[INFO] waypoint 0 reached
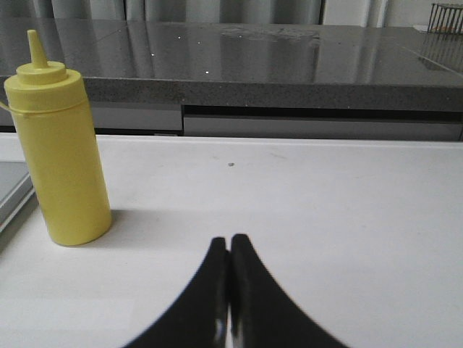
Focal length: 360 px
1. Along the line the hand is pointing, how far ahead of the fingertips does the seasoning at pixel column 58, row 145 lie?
7.6 in.
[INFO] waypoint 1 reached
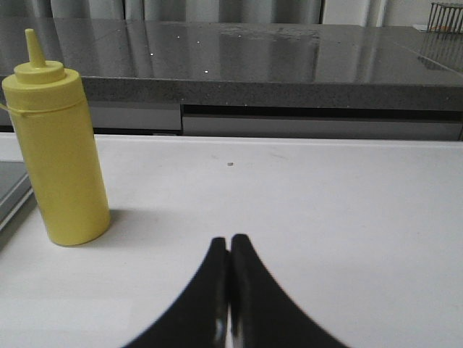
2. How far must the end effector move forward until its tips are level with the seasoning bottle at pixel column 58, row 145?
7.5 in.
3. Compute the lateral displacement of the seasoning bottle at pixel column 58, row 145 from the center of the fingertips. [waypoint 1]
Left 5.9 in.
